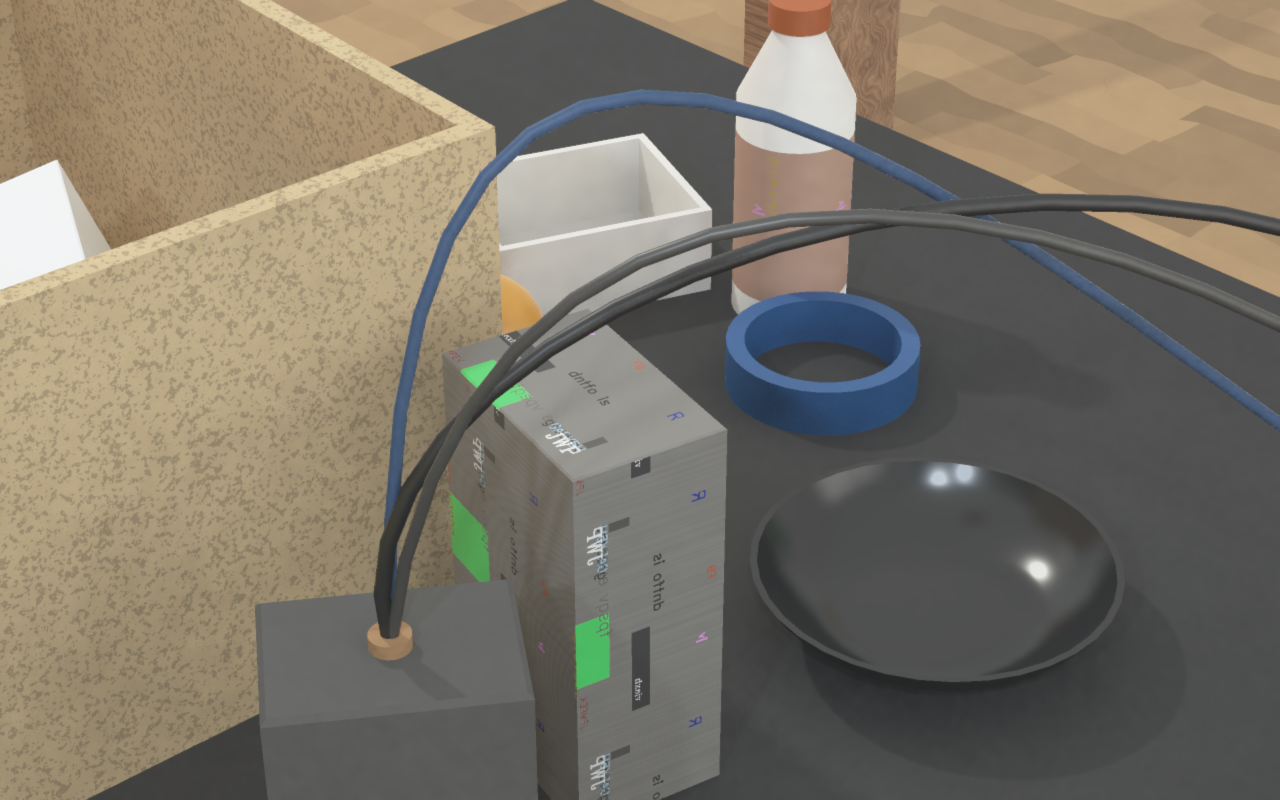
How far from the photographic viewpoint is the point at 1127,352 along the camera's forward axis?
1187 millimetres

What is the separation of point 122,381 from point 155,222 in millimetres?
325

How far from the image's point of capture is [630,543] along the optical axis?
839mm

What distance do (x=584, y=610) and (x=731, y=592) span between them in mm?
190

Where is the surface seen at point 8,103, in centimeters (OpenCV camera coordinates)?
(-32.2, -15.1, 121.6)

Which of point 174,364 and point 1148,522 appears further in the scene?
point 1148,522

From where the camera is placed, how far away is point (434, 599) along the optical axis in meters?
0.760

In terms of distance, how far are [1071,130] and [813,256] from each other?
1.655m

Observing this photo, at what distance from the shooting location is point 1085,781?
3.028ft

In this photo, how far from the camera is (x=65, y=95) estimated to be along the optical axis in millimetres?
1181

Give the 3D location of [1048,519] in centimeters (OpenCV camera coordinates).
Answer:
(17.6, 5.2, 103.0)

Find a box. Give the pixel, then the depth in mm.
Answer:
(600,557), 834 mm

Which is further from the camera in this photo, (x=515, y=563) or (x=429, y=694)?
(x=515, y=563)

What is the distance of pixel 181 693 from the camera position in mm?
924

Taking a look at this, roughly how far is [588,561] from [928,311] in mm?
434

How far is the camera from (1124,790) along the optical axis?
3.014ft

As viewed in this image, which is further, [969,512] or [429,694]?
[969,512]

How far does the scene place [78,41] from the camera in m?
1.146
